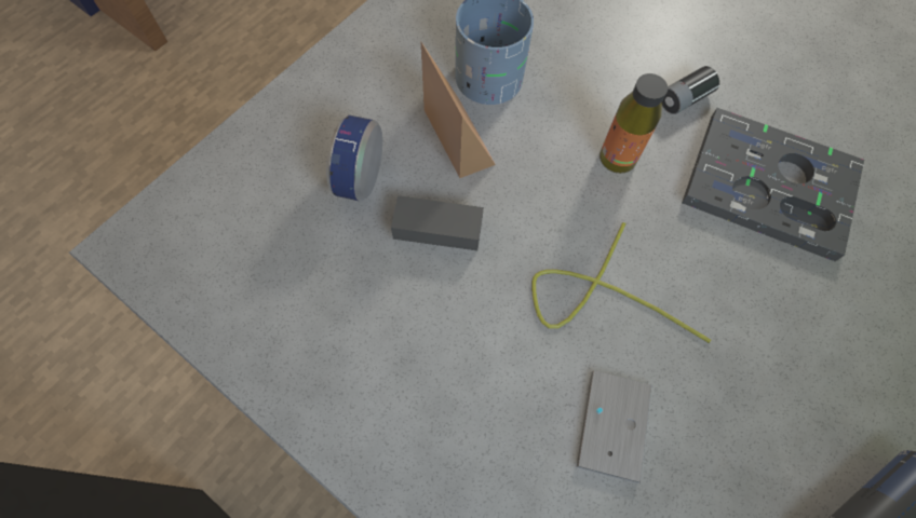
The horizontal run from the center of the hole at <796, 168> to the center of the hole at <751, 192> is 64 mm.
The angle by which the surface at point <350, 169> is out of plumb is 43 degrees.
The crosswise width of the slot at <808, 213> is 29 mm.
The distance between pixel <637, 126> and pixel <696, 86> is 145 mm.
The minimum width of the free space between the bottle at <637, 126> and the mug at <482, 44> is 119 mm.
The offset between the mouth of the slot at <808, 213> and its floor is 16 mm.
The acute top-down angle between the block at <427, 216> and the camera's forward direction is 84 degrees.
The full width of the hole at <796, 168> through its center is 39 mm.
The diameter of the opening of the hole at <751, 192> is 41 mm.
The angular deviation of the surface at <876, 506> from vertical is 48 degrees.
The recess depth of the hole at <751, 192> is 6 mm.
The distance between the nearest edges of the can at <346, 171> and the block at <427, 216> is 33 mm.
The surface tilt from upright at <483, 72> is 1 degree.
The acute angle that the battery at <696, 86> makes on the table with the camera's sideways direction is 33 degrees.
